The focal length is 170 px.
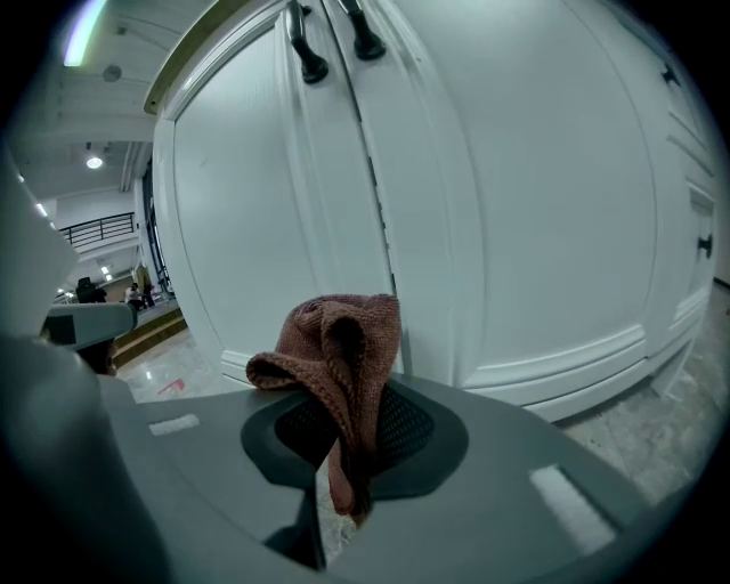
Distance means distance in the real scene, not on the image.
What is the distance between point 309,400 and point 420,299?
3.10 inches

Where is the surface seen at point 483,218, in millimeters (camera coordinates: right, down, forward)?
(61, -35, 75)

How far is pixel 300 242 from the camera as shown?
107mm

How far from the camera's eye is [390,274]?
0.322 feet

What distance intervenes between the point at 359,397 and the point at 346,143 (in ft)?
0.438

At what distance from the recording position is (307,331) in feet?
0.352

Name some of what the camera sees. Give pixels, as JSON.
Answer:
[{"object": "red cloth", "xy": [343, 343]}]

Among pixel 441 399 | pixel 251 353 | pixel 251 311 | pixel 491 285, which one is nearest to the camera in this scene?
pixel 441 399

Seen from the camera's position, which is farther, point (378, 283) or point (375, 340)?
point (378, 283)

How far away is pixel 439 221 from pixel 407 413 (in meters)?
0.093

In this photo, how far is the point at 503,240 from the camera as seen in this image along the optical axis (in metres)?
0.075

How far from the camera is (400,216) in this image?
86 millimetres

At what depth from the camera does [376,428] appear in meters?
0.078

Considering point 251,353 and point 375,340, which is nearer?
point 375,340

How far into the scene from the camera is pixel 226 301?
0.153 m

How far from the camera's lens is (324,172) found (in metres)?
0.087

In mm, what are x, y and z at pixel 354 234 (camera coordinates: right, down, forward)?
(-5, -29, 94)

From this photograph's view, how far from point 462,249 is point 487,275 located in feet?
0.071
